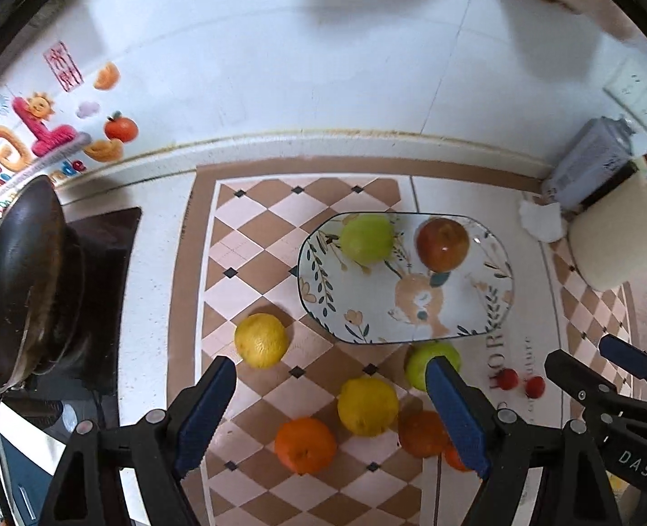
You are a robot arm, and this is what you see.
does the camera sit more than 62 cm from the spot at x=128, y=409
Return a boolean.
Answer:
false
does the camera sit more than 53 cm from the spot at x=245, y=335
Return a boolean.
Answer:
false
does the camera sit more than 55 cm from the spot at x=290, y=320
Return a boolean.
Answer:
false
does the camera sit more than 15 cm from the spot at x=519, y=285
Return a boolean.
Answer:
true
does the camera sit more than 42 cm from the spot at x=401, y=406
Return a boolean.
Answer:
false
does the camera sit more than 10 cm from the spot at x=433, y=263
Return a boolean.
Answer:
true
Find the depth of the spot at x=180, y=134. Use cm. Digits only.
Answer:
34.0
